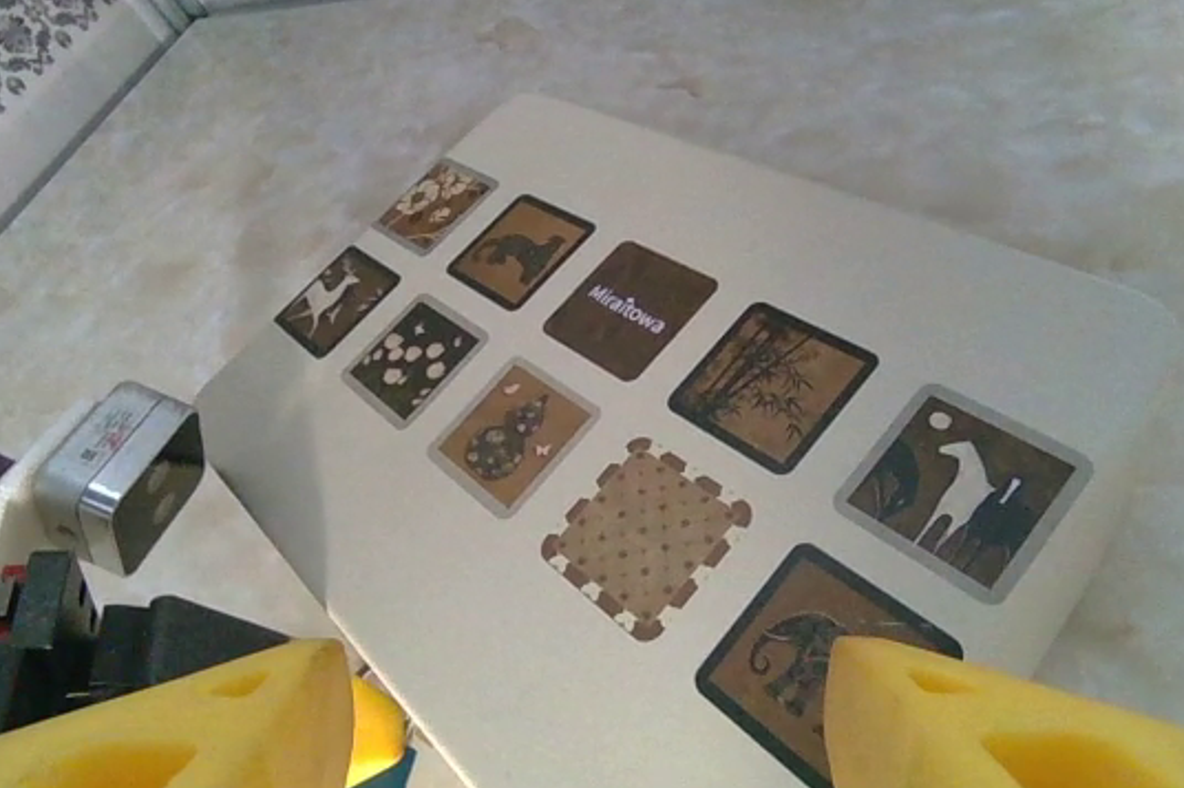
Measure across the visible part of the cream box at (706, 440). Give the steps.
True span ≈ 17.8 cm
Opposite edges: (405, 704), (949, 229)
Span in pixels = √((949 − 405)² + (704 − 229)²) = 722 px
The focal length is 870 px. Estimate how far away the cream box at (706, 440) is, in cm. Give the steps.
Distance = focal length × true span ÷ span in pixels = 870 × 17.8 ÷ 722 = 21.4 cm
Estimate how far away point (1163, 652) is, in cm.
22.4
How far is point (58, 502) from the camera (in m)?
0.22
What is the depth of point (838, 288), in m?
0.22
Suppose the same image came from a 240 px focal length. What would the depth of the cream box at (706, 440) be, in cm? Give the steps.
Distance = focal length × true span ÷ span in pixels = 240 × 17.8 ÷ 722 = 5.9 cm
